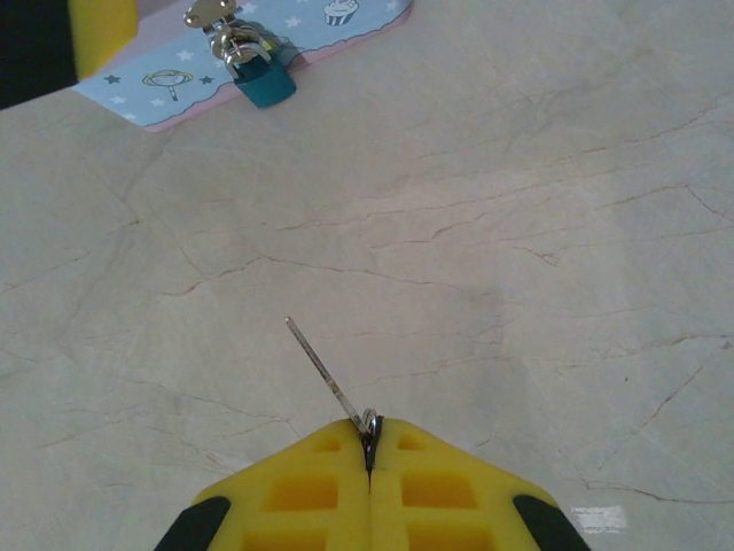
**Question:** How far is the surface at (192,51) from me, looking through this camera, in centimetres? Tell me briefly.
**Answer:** Measured from the camera, the surface at (192,51) is 20.4 centimetres away.

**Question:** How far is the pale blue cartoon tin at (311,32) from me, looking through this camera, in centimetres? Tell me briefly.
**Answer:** Measured from the camera, the pale blue cartoon tin at (311,32) is 21.8 centimetres away.

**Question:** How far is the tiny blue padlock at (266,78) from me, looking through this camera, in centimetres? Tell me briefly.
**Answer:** Measured from the camera, the tiny blue padlock at (266,78) is 22.3 centimetres away.

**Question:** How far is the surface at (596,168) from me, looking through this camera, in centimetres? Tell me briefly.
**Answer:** Measured from the camera, the surface at (596,168) is 20.6 centimetres away.

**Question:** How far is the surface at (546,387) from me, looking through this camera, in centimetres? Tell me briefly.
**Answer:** Measured from the camera, the surface at (546,387) is 20.5 centimetres away.

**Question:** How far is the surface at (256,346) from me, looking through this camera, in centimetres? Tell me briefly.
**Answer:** Measured from the camera, the surface at (256,346) is 23.9 centimetres away.

